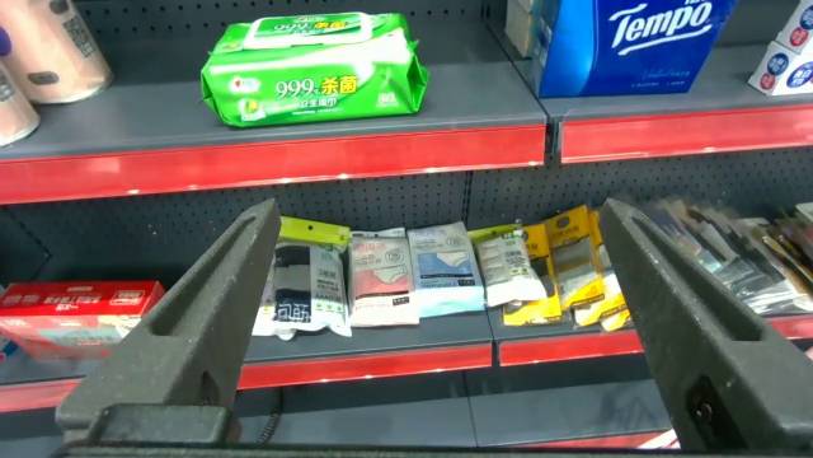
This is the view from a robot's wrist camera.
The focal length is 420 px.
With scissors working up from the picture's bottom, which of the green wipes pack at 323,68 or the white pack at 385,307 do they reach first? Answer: The white pack
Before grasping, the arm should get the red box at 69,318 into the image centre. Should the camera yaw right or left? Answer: Left
